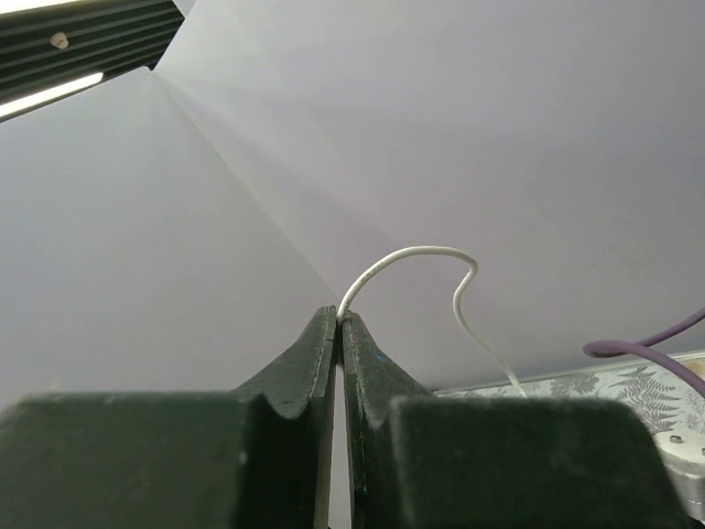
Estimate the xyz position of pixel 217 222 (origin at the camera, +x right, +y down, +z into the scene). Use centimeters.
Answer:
(-25.7, -9.4, 87.8)

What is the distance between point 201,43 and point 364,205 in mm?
422

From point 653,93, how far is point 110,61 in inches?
145.12

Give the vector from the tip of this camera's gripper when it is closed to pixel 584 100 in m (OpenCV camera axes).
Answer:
(0.331, -0.248, 0.437)

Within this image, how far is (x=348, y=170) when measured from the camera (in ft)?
2.68

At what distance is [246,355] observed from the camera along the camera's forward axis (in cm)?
83.9

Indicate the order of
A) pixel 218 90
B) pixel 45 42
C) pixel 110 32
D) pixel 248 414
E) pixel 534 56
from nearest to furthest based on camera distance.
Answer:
pixel 248 414
pixel 534 56
pixel 218 90
pixel 45 42
pixel 110 32

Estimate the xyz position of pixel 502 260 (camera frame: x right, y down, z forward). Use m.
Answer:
(0.295, -0.015, 0.800)

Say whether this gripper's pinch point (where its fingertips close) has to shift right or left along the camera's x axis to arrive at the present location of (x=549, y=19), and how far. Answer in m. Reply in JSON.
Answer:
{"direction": "right", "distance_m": 0.263}

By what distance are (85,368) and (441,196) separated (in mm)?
643

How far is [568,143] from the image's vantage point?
2.062 ft

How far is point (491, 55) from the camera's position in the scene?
598 mm

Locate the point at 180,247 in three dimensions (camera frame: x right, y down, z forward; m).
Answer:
(-0.306, -0.040, 0.807)

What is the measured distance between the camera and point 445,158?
723 millimetres

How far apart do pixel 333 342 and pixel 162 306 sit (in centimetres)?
71.5

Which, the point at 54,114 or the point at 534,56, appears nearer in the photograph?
the point at 534,56

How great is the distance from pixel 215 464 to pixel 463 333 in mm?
970

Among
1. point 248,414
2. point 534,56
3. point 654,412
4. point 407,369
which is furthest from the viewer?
point 407,369

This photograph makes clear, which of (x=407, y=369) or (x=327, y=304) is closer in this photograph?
(x=327, y=304)

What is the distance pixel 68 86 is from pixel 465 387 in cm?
344.5

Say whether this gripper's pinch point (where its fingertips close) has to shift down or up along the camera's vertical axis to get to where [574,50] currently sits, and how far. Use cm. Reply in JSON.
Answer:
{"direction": "up", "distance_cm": 30.1}

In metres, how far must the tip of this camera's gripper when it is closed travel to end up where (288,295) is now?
0.81

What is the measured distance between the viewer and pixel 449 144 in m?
0.71

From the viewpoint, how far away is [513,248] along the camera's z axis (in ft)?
2.55

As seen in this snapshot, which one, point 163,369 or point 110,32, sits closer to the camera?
point 163,369

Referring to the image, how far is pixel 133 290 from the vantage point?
2.387 feet

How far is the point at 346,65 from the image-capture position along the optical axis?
2.276 ft
